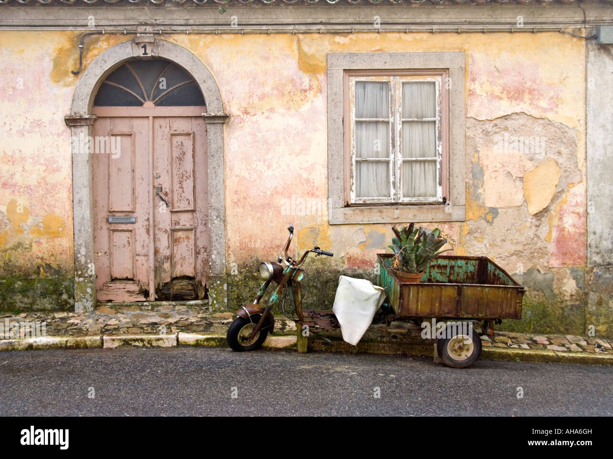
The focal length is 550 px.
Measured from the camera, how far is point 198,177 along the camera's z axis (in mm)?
7745

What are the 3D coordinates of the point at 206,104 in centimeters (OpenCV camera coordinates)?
(-135, -168, 747)

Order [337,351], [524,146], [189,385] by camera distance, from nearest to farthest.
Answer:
[189,385]
[337,351]
[524,146]

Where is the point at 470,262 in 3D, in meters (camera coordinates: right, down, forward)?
(1.98, 0.40, 6.66)

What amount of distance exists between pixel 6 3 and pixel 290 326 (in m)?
5.45

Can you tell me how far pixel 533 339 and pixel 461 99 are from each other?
3283mm

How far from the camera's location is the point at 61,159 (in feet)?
24.1

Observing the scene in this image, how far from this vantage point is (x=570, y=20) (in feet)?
24.2

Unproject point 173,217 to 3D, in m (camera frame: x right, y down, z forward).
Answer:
(-1.87, -0.17, 7.77)

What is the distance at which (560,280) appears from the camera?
755cm

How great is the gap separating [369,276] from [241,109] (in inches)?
112

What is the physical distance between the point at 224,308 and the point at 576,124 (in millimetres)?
5366

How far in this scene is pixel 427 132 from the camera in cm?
759

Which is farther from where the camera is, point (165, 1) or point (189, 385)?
point (165, 1)

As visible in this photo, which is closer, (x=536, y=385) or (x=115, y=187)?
(x=536, y=385)

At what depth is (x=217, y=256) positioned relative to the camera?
7476 millimetres

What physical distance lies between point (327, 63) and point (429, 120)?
1.59m

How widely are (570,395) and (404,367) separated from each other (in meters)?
1.58

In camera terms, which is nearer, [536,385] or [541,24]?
[536,385]

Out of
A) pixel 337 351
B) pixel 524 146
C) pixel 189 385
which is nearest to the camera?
pixel 189 385

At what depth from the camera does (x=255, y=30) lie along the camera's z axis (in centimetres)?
733

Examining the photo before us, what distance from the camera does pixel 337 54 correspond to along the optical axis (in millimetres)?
7360

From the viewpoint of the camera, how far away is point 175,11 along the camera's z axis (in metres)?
7.27
